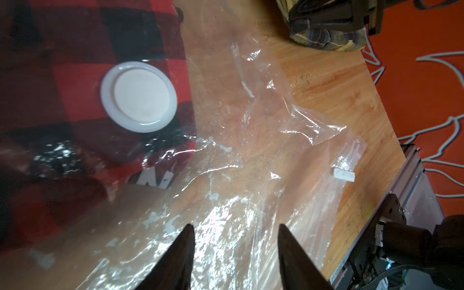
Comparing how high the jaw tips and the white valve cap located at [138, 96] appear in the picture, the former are lower.
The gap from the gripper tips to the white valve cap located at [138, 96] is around 12 centimeters.
